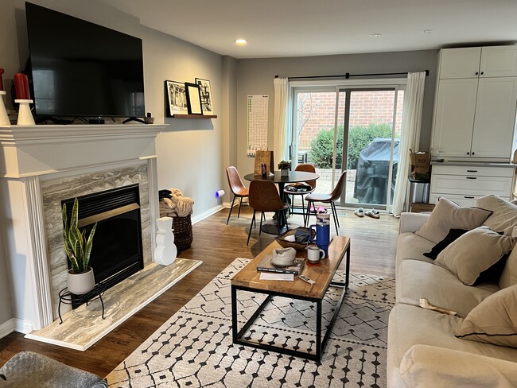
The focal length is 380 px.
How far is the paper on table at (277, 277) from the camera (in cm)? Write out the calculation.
Edges: (259, 276), (294, 277)
Physical size across the line of sight ≈ 21.4 cm
Apparent size = √((294 - 259)² + (277 - 276)²) = 35 px
Distance from the camera = focal length · physical size / apparent size = 380 · 21.4 / 35 = 232.3 cm
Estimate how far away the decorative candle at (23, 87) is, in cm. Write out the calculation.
Edges: (20, 72), (23, 99)
Physical size across the line of sight ≈ 17.3 cm
Apparent size = √((23 - 20)² + (99 - 72)²) = 27 px
Distance from the camera = focal length · physical size / apparent size = 380 · 17.3 / 27 = 243.5 cm
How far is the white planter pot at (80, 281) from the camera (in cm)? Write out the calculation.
Edges: (67, 281), (94, 281)
Physical size across the line of sight ≈ 19.4 cm
Apparent size = 94 - 67 = 27 px
Distance from the camera = focal length · physical size / apparent size = 380 · 19.4 / 27 = 273.0 cm
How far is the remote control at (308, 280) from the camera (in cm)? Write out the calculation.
Edges: (298, 276), (315, 284)
Physical size across the line of sight ≈ 11.0 cm
Apparent size = √((315 - 298)² + (284 - 276)²) = 19 px
Distance from the camera = focal length · physical size / apparent size = 380 · 11.0 / 19 = 220.0 cm
